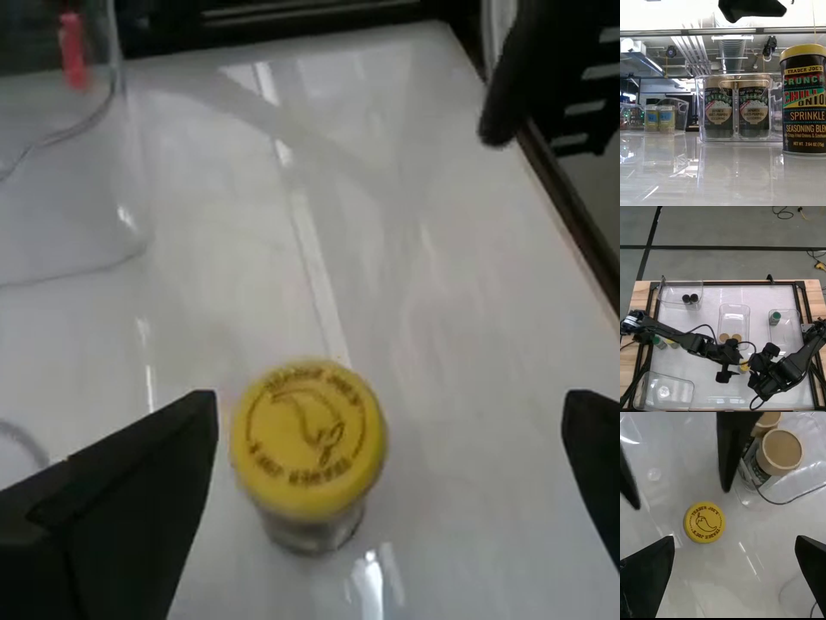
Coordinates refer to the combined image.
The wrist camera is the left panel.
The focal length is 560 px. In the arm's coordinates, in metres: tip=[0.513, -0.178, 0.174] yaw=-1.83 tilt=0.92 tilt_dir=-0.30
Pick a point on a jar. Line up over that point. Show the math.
Jar: pixel (309, 438)
Going straight down, the gripper lands at: (365, 498)
Gap right in the image ≈ -0.018 m
Gap up in the image ≈ 0.016 m
Image right, in the arm's axes = (cos(yaw), sin(yaw)) = (cos(-1.83), sin(-1.83)) = (-0.256, -0.967)
Image up, in the arm's axes = (-sin(yaw), cos(yaw)) = (0.967, -0.256)
Move = gap right * image right + gap up * image up = -0.018 * (-0.256, -0.967) + 0.016 * (0.967, -0.256) = (0.020, 0.013) m
Target = tip + move = (0.513, -0.178) + (0.020, 0.013) = (0.533, -0.165) m
Length of the move = sqrt(0.020^2 + 0.013^2) = 0.024 m
Lined up before moving (within 0.02 m)? 0.024 >= 0.02, so no
